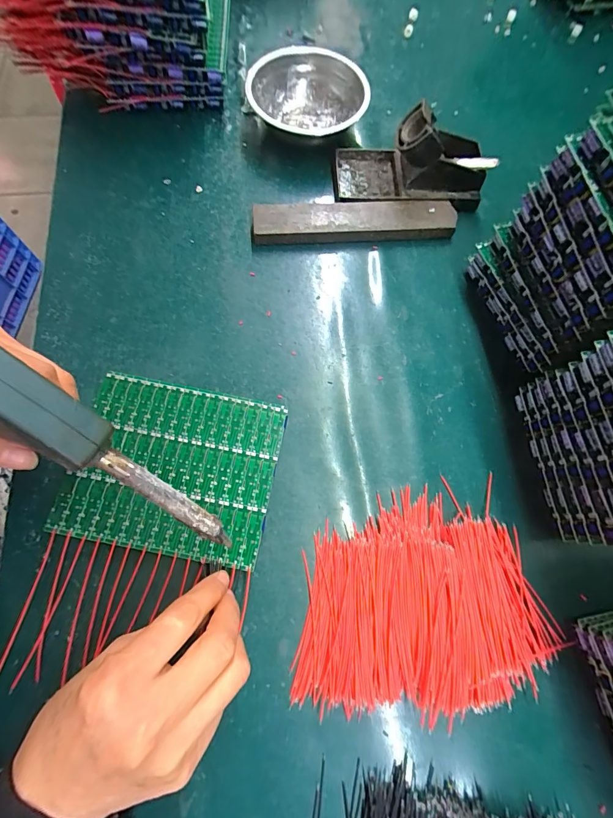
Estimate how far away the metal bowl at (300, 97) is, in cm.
39.9
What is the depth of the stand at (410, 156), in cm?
36.6
